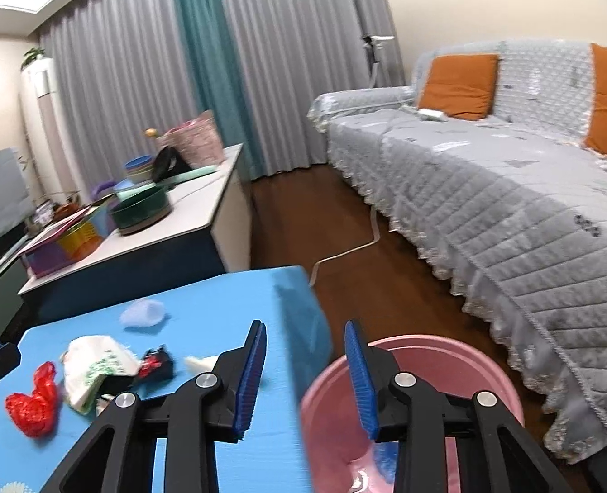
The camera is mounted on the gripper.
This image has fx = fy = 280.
**By what amount is point (283, 120) deeper than the pink bin seen at (441, 372)?**
1.764 metres

**Do you think point (310, 257) or the grey quilted sofa seen at (509, 191) is closer to the camera?**
the grey quilted sofa seen at (509, 191)

**i need the depth for point (319, 82)**
1.971 metres

**Calculate the distance from point (424, 391) to the pink bin seen at (441, 372).**
0.308 metres

**How far does point (514, 231) lie from the point of view of this shot?**
0.395 metres

**Point (152, 170) or point (150, 118), farther from camera?**
point (150, 118)

